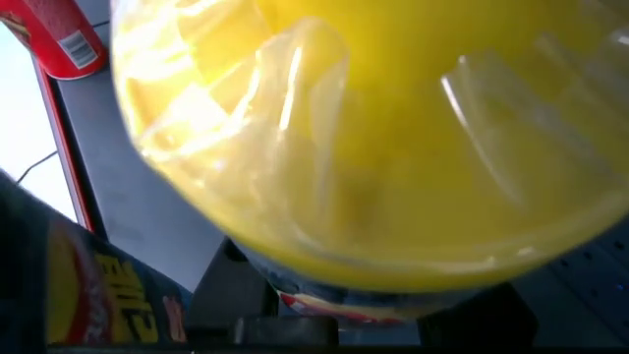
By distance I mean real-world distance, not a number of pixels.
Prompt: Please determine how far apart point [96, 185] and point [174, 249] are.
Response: about 9.5 centimeters

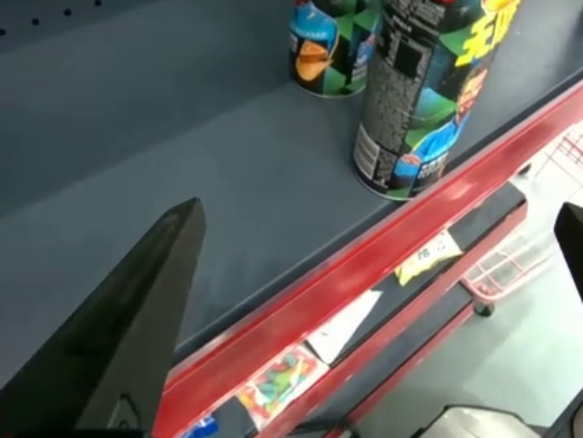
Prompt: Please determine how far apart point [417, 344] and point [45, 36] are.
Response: about 96.9 centimeters

